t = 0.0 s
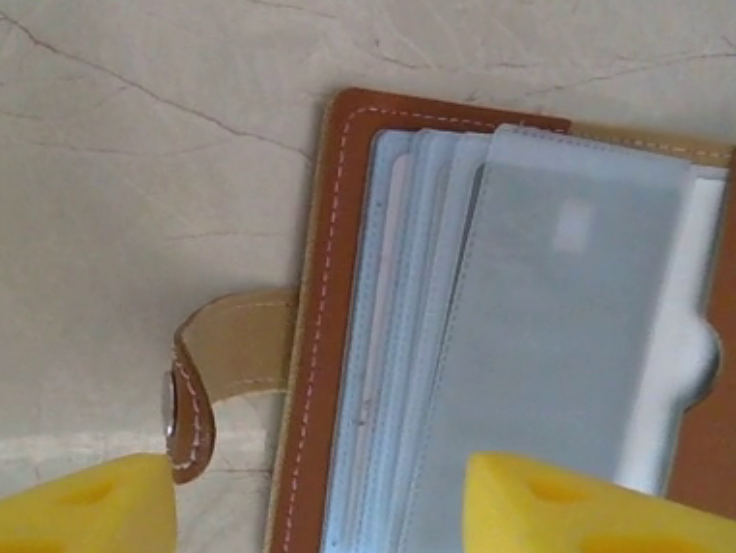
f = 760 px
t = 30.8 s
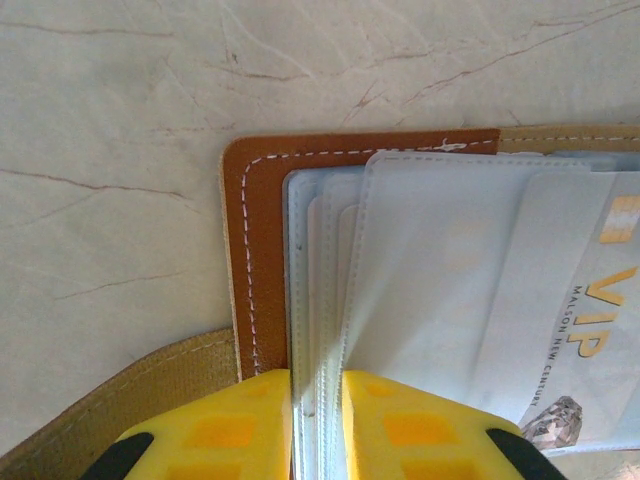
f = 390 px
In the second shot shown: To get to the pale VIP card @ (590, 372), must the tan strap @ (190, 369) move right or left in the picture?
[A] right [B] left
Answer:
[A]
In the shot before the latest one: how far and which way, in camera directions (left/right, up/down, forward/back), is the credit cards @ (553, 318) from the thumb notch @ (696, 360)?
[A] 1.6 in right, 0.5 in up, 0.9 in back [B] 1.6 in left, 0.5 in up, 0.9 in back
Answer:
[B]
